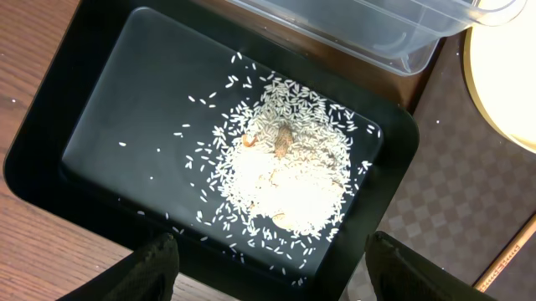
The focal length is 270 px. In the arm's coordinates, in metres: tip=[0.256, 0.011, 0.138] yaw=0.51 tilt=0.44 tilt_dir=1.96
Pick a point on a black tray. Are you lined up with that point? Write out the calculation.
Black tray: at (77, 191)
Where the gripper would land: (259, 186)
Error right in the image ~ -0.159 m
Error up in the image ~ -0.006 m
Image right, in the arm's axes = (cos(yaw), sin(yaw)) = (cos(0.51), sin(0.51)) = (0.873, 0.488)
Image up, in the arm's axes = (-sin(yaw), cos(yaw)) = (-0.488, 0.873)
Move = error right * image right + error up * image up = -0.159 * (0.873, 0.488) + (-0.006) * (-0.488, 0.873) = (-0.136, -0.083) m
New position = tip + move = (0.256, 0.011) + (-0.136, -0.083) = (0.120, -0.072) m
Length of the move = sqrt((-0.136)**2 + (-0.083)**2) = 0.159 m
Lined up (within 0.02 m)? 0.159 >= 0.02, so no
